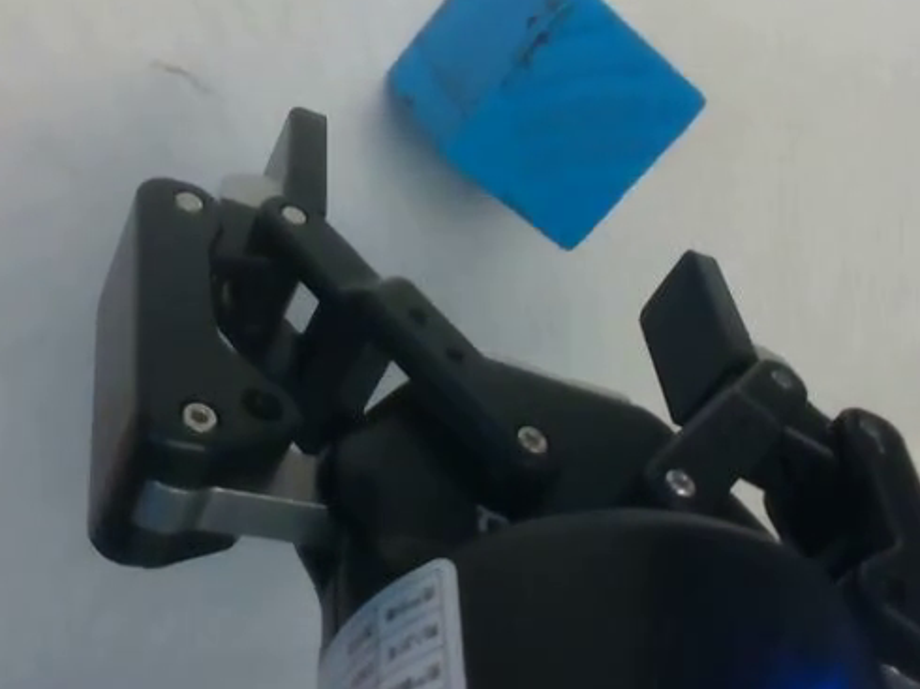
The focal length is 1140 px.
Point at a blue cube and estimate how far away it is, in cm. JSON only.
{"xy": [541, 87], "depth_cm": 25.9}
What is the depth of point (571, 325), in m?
0.36
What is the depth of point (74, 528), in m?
0.36
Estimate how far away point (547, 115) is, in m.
0.26
